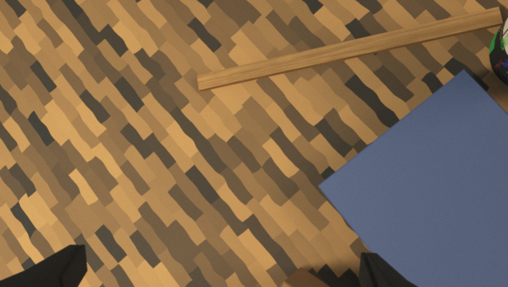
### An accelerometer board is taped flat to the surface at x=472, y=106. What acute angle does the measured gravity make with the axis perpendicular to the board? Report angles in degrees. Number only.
0

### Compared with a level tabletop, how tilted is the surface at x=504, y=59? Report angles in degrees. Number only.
90

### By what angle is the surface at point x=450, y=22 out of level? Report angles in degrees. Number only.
0

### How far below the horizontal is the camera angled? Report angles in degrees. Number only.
75

